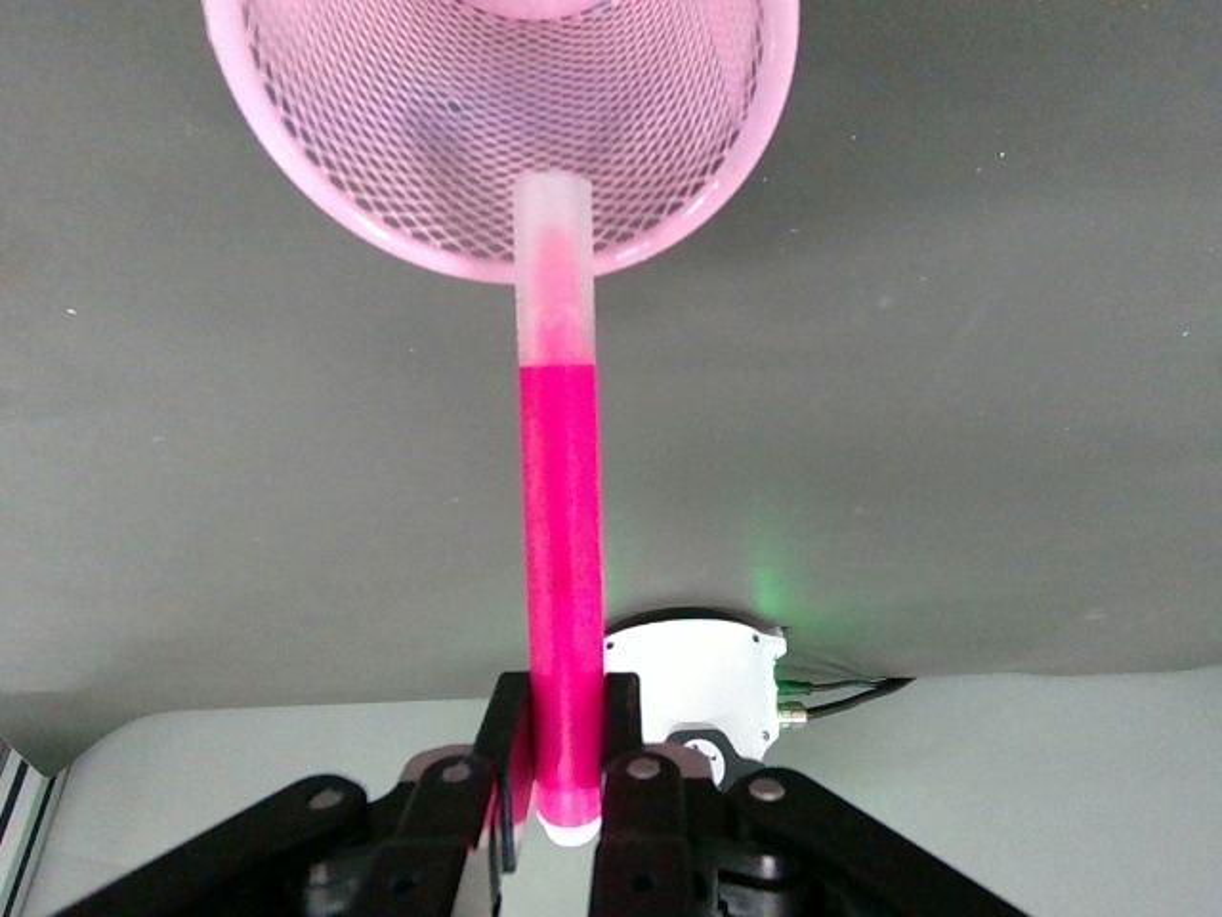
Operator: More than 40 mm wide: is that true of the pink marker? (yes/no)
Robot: No.
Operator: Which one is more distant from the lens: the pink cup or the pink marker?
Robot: The pink cup.
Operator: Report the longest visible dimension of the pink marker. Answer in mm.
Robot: Approximately 127 mm.
